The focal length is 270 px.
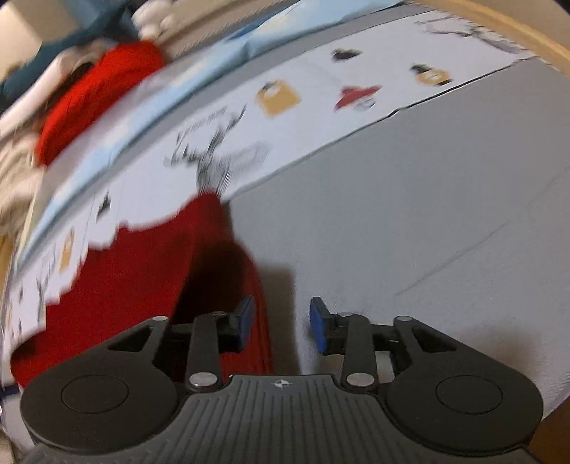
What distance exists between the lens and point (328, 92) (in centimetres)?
36.7

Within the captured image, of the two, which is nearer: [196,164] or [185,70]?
[196,164]

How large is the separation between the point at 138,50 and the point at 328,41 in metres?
0.670

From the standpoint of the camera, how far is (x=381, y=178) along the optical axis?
260mm

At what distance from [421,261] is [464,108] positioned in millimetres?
229

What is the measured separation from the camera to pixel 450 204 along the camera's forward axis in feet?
0.709

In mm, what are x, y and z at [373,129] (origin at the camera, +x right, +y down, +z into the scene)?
(112, -136, 296)

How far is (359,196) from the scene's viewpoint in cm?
26.1

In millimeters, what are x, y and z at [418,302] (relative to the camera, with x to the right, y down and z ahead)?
(109, 51, 192)

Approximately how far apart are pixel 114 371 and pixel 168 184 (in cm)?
41.4

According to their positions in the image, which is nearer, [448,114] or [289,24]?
[448,114]

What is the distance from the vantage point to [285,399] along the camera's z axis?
52 millimetres

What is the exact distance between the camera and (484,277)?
0.175 meters

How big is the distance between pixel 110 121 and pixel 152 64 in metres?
0.224

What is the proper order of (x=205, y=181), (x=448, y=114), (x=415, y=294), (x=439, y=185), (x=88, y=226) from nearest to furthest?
(x=415, y=294) < (x=439, y=185) < (x=448, y=114) < (x=205, y=181) < (x=88, y=226)

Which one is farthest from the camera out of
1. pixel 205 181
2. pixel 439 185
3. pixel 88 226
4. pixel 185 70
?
pixel 185 70

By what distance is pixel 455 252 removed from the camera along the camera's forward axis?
196mm

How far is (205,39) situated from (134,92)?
0.529m

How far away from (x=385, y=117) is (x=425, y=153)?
8.3cm

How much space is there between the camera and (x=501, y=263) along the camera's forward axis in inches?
6.78

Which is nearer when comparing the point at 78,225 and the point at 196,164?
the point at 196,164

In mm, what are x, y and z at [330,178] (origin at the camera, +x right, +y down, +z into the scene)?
(52, -66, 285)

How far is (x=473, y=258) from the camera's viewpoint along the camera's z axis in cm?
18.6
